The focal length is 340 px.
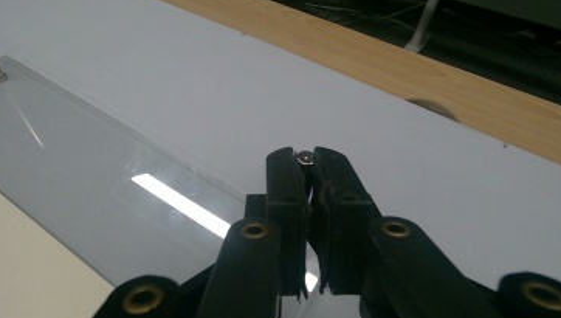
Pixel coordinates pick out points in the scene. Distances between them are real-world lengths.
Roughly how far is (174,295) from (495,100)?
0.957 ft

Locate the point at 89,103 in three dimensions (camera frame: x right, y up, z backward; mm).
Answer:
(-118, 34, -203)

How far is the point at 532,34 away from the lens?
61.00 inches

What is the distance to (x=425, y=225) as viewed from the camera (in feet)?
0.553

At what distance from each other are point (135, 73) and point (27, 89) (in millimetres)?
65

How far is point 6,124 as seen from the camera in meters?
0.186

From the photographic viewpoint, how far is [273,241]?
0.067 meters

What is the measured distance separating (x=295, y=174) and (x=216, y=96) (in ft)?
0.465

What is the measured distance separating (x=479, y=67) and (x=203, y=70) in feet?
4.955

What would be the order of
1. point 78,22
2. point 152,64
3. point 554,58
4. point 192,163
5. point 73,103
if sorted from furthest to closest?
point 554,58
point 78,22
point 152,64
point 73,103
point 192,163

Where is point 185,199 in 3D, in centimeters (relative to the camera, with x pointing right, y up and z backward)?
(-4.7, -2.0, -16.6)

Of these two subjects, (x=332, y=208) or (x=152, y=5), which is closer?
(x=332, y=208)

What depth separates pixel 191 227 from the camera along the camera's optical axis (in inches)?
6.17

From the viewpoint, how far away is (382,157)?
19.5 cm

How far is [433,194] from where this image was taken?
181 millimetres

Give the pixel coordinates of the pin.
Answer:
[306, 157]

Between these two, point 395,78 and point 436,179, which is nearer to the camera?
point 436,179

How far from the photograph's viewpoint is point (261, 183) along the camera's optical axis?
0.577 feet
